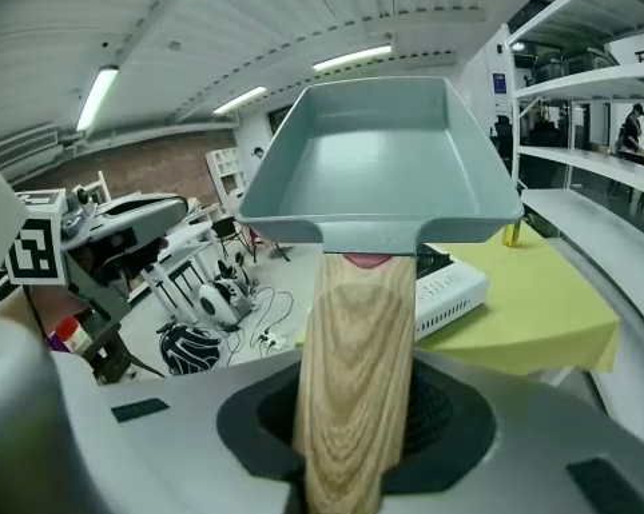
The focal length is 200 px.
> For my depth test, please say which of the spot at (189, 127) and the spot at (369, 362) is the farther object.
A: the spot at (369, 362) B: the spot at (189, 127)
B: the spot at (189, 127)
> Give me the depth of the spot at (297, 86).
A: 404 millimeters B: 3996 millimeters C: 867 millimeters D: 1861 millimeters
B: 3996 millimeters
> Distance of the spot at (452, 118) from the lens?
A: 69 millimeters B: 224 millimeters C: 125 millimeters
C: 125 millimeters
